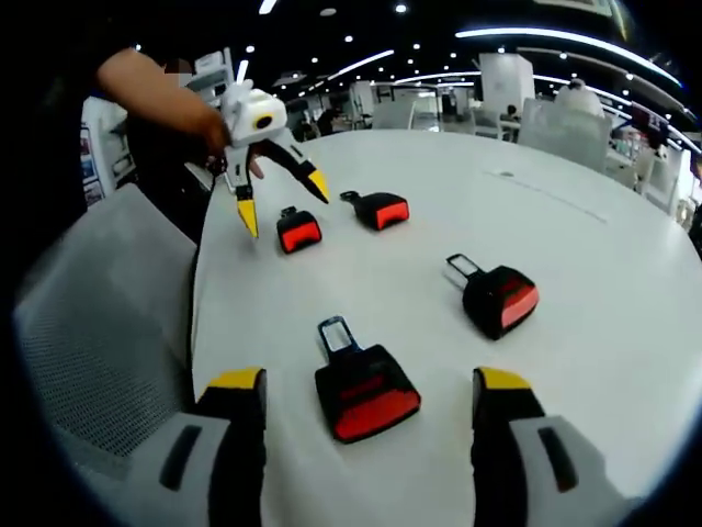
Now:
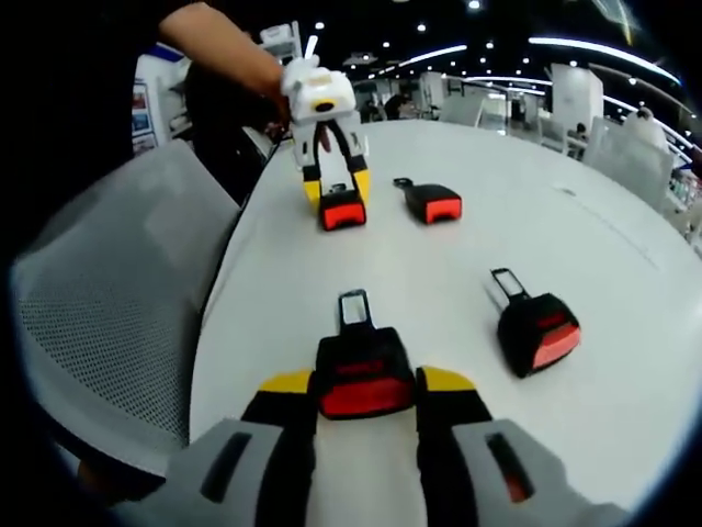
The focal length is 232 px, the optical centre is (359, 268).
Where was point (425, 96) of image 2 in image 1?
[355, 105]
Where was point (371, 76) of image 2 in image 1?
[301, 93]
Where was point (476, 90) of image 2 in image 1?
[406, 92]
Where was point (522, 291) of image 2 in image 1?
[477, 269]
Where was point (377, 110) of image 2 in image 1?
[310, 127]
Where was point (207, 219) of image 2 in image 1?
[170, 260]
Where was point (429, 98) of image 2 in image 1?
[360, 107]
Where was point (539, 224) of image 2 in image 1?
[482, 209]
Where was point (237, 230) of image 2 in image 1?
[198, 269]
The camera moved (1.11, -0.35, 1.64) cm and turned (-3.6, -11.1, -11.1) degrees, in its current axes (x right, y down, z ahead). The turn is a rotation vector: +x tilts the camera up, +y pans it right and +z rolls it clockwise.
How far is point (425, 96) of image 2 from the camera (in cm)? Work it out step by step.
Same point in image 1: (355, 105)
Lens distortion: too large to triangulate
Estimated depth ≈ 445.4 cm
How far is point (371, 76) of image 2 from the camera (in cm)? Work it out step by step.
Same point in image 1: (301, 93)
Lens distortion: too large to triangulate
Estimated depth ≈ 457.4 cm
